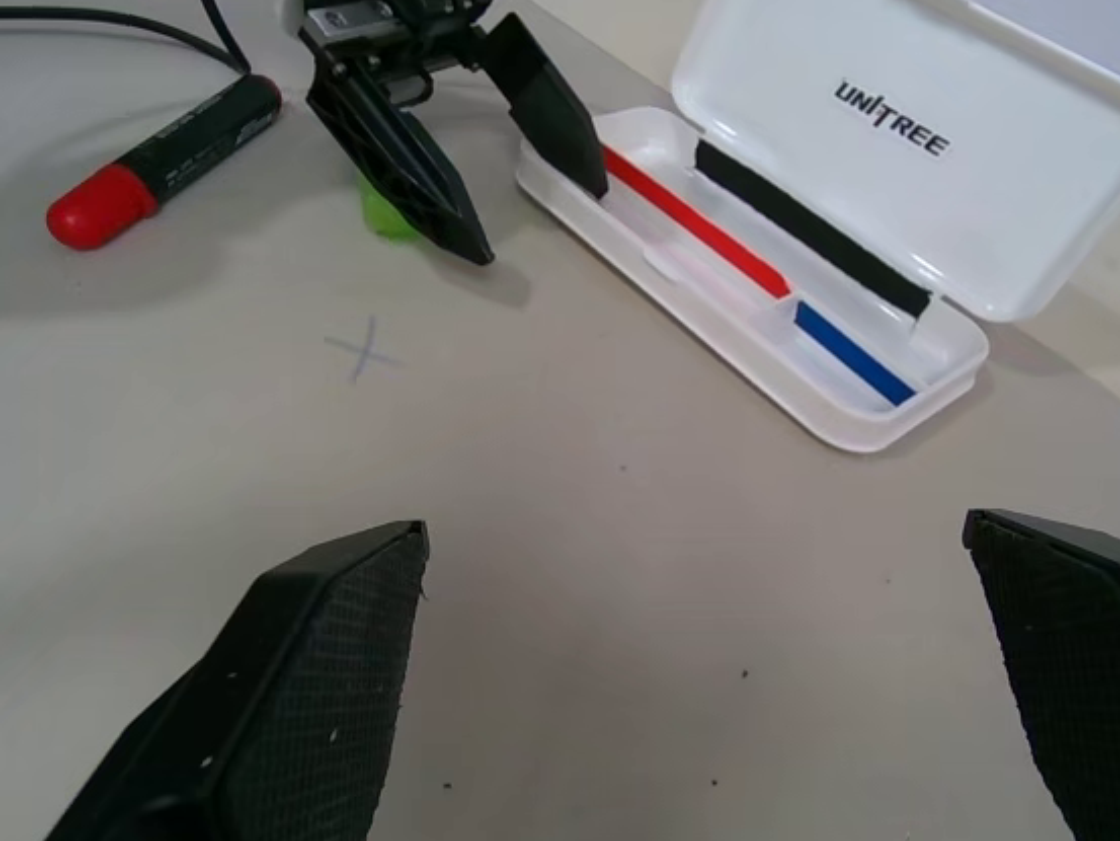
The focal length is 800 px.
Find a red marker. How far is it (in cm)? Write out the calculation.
Location: (128, 189)
Edge pixels: (148, 137), (182, 188)
Apparent span = √((182 − 148)² + (188 − 137)²) = 61 px
Real span ≈ 2.2 cm
Distance from the camera = focal length × real span / apparent span = 800 × 2.2 / 61 = 28.9 cm
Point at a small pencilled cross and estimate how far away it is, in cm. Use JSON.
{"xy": [367, 351], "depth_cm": 26.8}
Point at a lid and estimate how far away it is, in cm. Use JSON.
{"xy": [975, 153], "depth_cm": 30.6}
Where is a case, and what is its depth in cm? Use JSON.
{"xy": [906, 146], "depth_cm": 32.2}
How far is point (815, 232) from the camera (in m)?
0.350
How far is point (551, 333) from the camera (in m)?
0.293
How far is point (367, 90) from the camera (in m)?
0.275
